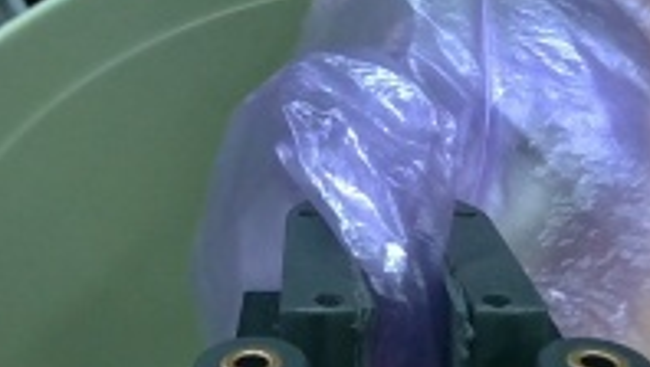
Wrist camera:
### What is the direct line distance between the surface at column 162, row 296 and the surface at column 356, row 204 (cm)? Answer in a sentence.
The actual distance between the surface at column 162, row 296 and the surface at column 356, row 204 is close to 21.4 centimeters.

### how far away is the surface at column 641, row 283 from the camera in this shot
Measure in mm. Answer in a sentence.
The surface at column 641, row 283 sits 123 millimeters from the camera.

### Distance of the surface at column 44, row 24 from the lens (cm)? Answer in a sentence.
In camera coordinates, the surface at column 44, row 24 has a depth of 26.7 centimeters.

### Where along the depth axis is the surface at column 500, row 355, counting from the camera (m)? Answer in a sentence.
The depth of the surface at column 500, row 355 is 0.079 meters.

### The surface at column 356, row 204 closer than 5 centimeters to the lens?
no

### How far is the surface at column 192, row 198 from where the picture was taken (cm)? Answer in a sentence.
The distance between the lens and the surface at column 192, row 198 is 30.3 centimeters.

